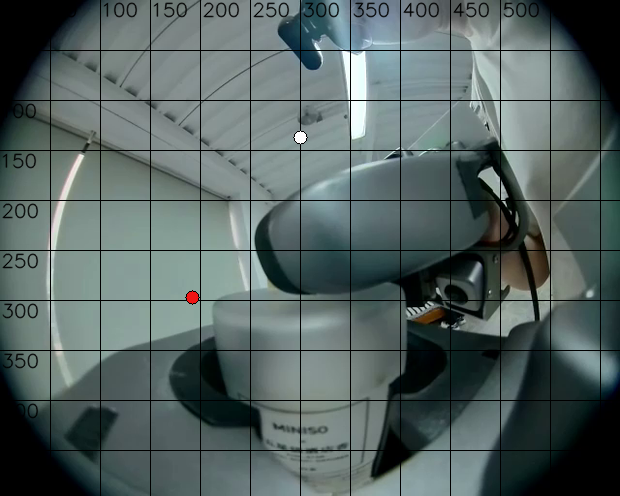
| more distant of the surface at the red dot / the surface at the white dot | surface at the white dot |
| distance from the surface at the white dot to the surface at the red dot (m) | 2.3 |
